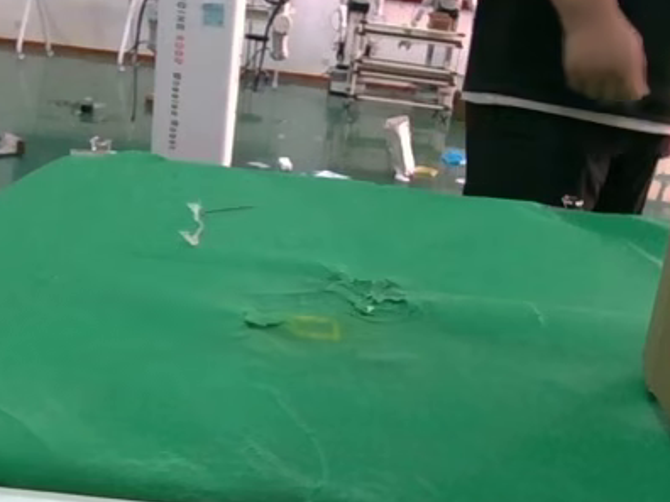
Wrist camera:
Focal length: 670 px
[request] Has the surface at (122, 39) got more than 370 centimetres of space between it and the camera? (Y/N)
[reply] Y
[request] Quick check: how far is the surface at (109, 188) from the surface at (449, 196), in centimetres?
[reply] 41.2
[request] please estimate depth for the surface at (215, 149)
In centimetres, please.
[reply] 248.4
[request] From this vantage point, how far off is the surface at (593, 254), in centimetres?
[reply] 70.1
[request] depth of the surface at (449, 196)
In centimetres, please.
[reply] 84.5
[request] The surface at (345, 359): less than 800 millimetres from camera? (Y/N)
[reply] Y
